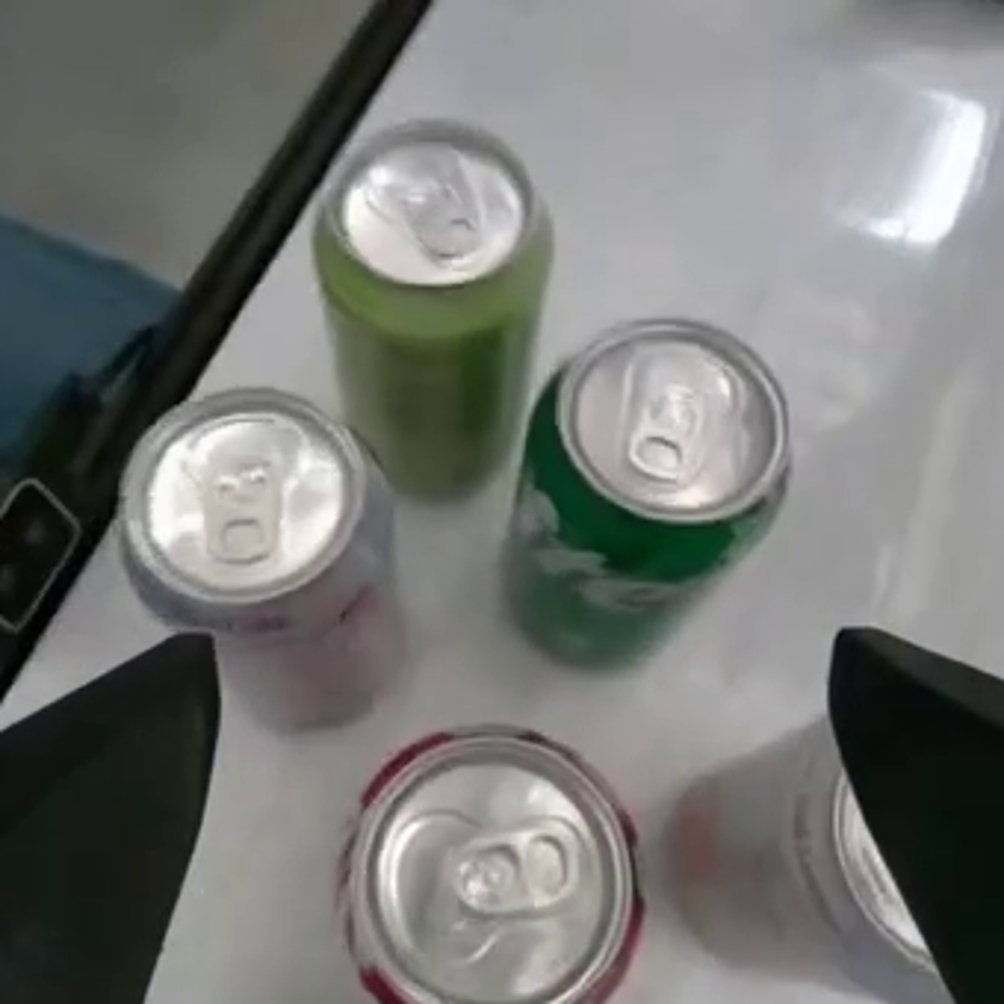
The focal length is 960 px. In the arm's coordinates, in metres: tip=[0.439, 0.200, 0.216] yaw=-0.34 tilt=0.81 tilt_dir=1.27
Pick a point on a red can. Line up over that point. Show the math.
Red can: pixel (491, 887)
Going straight down, the gripper lands at: (506, 824)
Error right in the picture ≈ -0.003 m
Error up in the picture ≈ -0.012 m
Picture right, in the arm's axes = (cos(yaw), sin(yaw)) = (cos(-0.34), sin(-0.34)) = (0.943, -0.333)
Picture up, in the arm's axes = (-sin(yaw), cos(yaw)) = (0.333, 0.943)
Move = error right × picture right + error up × picture up = -0.003 × (0.943, -0.333) + (-0.012) × (0.333, 0.943) = (-0.007, -0.010) m
Target = tip + move = (0.439, 0.200) + (-0.007, -0.010) = (0.432, 0.190) m
Distance to move = √((-0.007)² + (-0.010)²) = 0.012 m
Lined up before moving (within 0.02 m)? 0.012 < 0.02, so yes
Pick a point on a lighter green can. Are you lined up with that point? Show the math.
Lighter green can: pixel (438, 299)
Going straight down, the gripper lands at: (506, 824)
Error right in the picture ≈ -0.014 m
Error up in the picture ≈ 0.131 m
Picture right, in the arm's axes = (cos(yaw), sin(yaw)) = (cos(-0.34), sin(-0.34)) = (0.943, -0.333)
Picture up, in the arm's axes = (-sin(yaw), cos(yaw)) = (0.333, 0.943)
Move = error right × picture right + error up × picture up = -0.014 × (0.943, -0.333) + 0.131 × (0.333, 0.943) = (0.030, 0.128) m
Target = tip + move = (0.439, 0.200) + (0.030, 0.128) = (0.469, 0.328) m
Distance to move = √(0.030² + 0.128²) = 0.131 m
Lined up (within 0.02 m)? 0.131 ≥ 0.02, so no
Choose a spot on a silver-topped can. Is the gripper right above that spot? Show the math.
Silver-topped can: pixel (258, 559)
Going straight down, the gripper lands at: (506, 824)
Error right in the picture ≈ -0.054 m
Error up in the picture ≈ 0.056 m
Picture right, in the arm's axes = (cos(yaw), sin(yaw)) = (cos(-0.34), sin(-0.34)) = (0.943, -0.333)
Picture up, in the arm's axes = (-sin(yaw), cos(yaw)) = (0.333, 0.943)
Move = error right × picture right + error up × picture up = -0.054 × (0.943, -0.333) + 0.056 × (0.333, 0.943) = (-0.032, 0.071) m
Target = tip + move = (0.439, 0.200) + (-0.032, 0.071) = (0.407, 0.271) m
Distance to move = √((-0.032)² + 0.071²) = 0.078 m
Lined up (within 0.02 m)? 0.078 ≥ 0.02, so no
